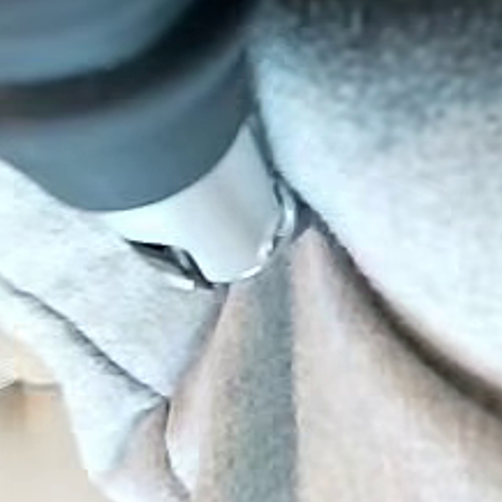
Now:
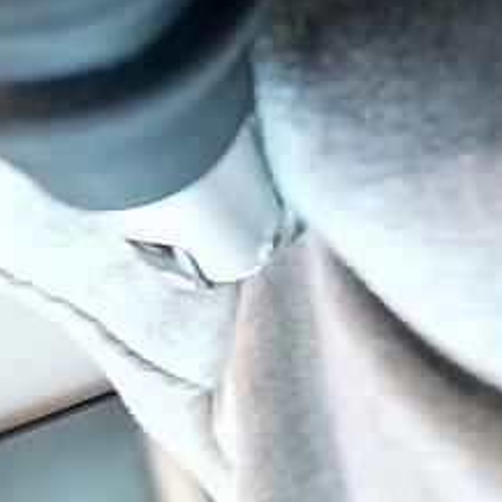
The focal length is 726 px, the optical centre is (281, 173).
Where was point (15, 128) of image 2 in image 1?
on the gripper
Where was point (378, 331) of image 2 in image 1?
moved
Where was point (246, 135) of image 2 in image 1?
moved
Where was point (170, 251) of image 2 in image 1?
moved
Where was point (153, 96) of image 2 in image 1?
on the gripper
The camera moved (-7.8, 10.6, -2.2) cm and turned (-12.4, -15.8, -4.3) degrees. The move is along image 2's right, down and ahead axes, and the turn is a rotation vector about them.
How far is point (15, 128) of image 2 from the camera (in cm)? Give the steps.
Match in image 1: it moves with the camera, so can't triangulate
Estimated depth: about 7.0 cm
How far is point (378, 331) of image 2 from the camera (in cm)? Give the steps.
Match in image 1: it moved, so can't triangulate
Estimated depth: about 12.2 cm
